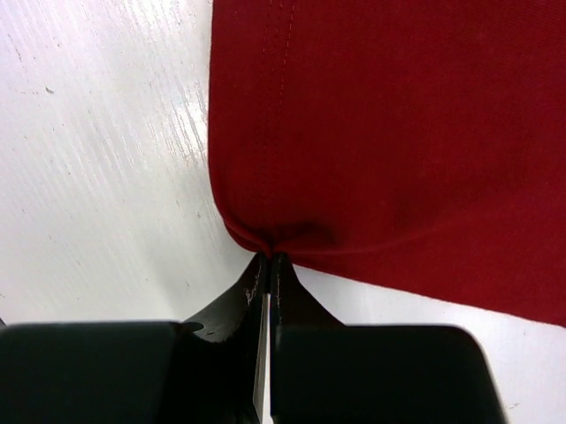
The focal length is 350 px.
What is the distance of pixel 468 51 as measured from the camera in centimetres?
11.3

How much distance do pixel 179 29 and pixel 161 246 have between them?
0.085 meters

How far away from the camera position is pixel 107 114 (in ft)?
0.411

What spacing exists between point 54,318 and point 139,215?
7.7 centimetres

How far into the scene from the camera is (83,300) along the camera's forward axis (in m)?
0.164

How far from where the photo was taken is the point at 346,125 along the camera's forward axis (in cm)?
12.5

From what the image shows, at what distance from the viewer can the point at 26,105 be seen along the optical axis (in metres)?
0.124

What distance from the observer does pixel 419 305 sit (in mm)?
164

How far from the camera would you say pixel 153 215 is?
143 millimetres

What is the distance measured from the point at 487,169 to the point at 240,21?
0.337 feet

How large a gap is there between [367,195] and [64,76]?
0.383ft

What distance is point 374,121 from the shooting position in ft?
0.407

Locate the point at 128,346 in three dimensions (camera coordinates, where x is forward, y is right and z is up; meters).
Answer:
(0.032, -0.015, -0.012)

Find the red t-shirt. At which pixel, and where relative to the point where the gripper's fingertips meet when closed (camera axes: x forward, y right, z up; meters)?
(399,132), offset (-0.024, 0.046, 0.049)

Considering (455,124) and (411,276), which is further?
(411,276)

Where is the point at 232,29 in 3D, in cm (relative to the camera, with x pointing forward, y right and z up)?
(11.1, -1.7, 5.9)

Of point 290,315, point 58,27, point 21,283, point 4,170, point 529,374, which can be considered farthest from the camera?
point 529,374

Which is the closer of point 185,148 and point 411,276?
point 185,148
